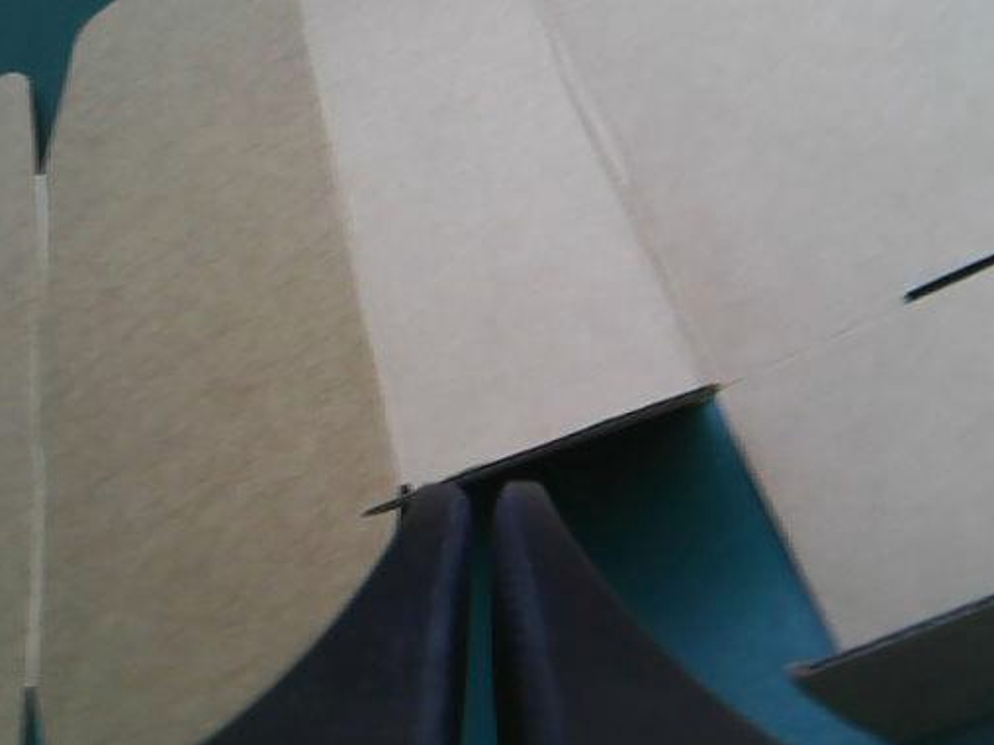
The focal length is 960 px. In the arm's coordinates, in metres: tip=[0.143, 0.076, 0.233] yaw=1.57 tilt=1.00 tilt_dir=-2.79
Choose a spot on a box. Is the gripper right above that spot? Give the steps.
Box: at (466, 225)
Where the gripper would land: (763, 724)
Gap right in the picture ~ -0.081 m
Gap up in the picture ~ 0.172 m
Picture right, in the arm's axes = (cos(yaw), sin(yaw)) = (cos(1.57), sin(1.57)) = (0.001, 1.000)
Picture up, in the arm's axes = (-sin(yaw), cos(yaw)) = (-1.000, 0.001)
Move = gap right * picture right + gap up * picture up = -0.081 * (0.001, 1.000) + 0.172 * (-1.000, 0.001) = (-0.172, -0.081) m
New position = tip + move = (0.143, 0.076) + (-0.172, -0.081) = (-0.029, -0.005) m
Distance to move = sqrt((-0.172)**2 + (-0.081)**2) = 0.190 m
Lined up (within 0.02 m)? 0.190 >= 0.02, so no
